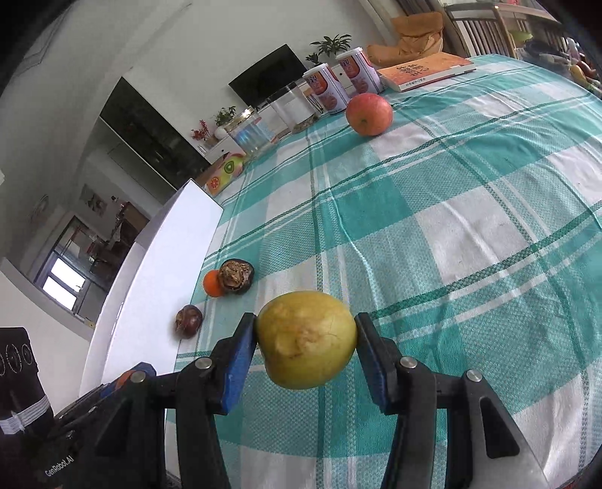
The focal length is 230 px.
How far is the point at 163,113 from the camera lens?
2.194 metres

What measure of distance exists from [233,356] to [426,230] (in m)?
0.165

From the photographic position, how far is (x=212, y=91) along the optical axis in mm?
2194

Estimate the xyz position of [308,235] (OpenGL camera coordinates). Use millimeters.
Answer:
(4, 25, -252)

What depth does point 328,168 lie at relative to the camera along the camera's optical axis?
1.034 ft

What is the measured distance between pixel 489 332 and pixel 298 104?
54.7 centimetres

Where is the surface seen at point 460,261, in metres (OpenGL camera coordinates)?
(0.111, -0.002, -0.138)

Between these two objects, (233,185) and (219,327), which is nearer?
(219,327)

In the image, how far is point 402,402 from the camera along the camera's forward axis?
0.060 m

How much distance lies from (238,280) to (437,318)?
0.656 feet

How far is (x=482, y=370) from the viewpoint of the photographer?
0.093 meters

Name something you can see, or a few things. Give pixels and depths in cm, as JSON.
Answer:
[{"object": "yellow fruit", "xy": [306, 340], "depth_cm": 9.4}]

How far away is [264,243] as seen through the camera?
29.3cm

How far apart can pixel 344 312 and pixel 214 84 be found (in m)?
3.194

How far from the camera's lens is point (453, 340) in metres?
0.114

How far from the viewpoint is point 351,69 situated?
367 millimetres

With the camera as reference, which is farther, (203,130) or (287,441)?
(203,130)

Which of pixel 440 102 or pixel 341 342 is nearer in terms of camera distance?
pixel 341 342
